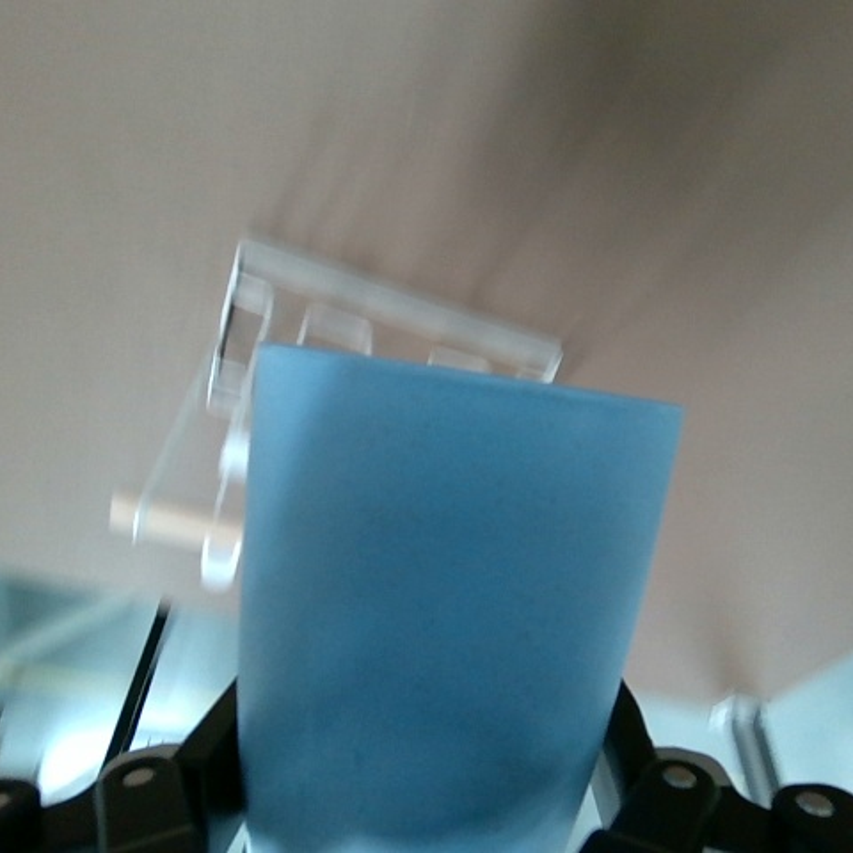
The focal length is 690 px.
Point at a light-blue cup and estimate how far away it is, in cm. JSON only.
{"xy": [452, 528], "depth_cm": 10.9}
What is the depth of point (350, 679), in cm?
11.6
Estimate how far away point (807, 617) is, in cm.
77.3
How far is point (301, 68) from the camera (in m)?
0.35
